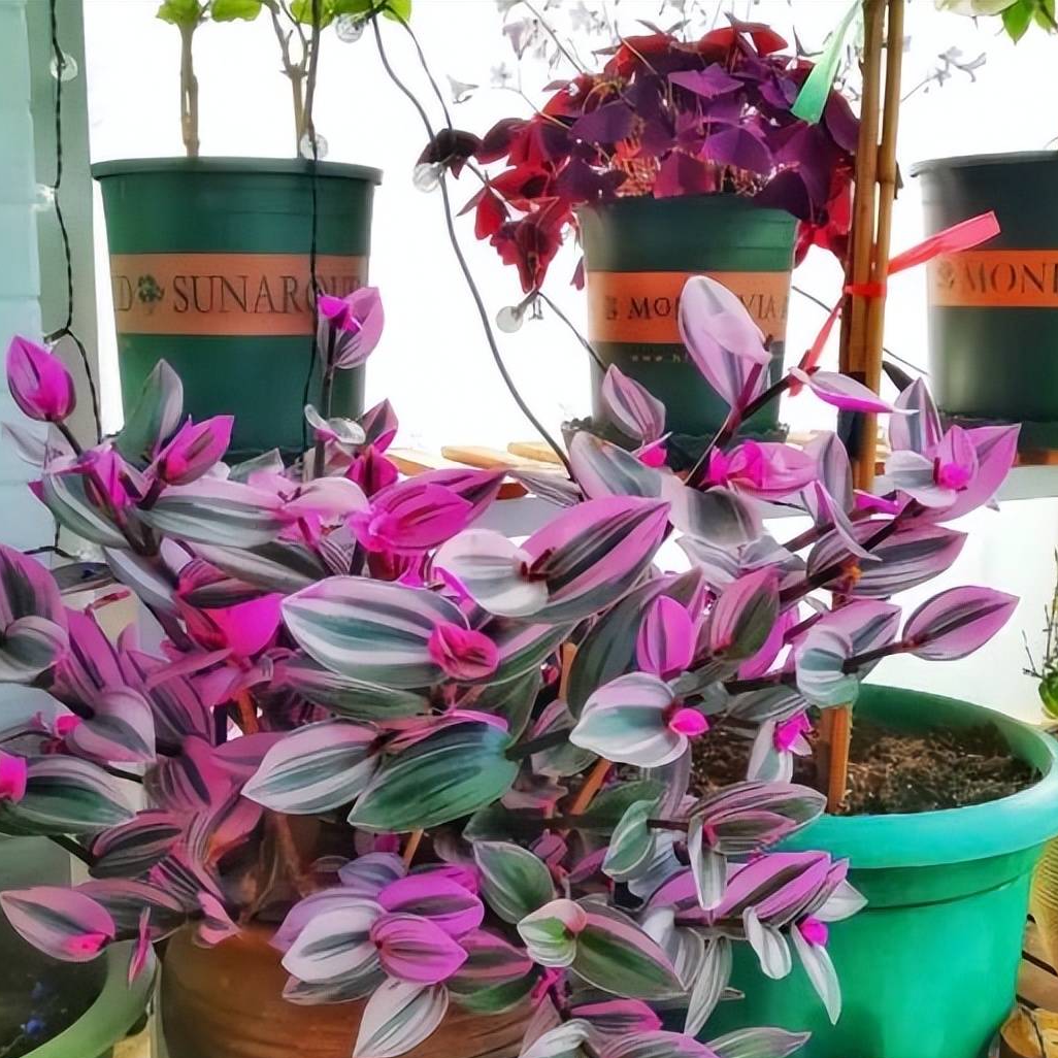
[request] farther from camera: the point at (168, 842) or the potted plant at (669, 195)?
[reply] potted plant at (669, 195)
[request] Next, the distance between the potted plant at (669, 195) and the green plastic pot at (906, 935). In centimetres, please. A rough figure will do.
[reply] 51
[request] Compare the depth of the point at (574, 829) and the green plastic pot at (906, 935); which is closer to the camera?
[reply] point at (574, 829)
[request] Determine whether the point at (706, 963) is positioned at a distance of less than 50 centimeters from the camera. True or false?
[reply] false
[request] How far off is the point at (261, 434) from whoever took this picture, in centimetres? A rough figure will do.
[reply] 123
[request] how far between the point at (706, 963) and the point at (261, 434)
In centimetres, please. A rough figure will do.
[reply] 43
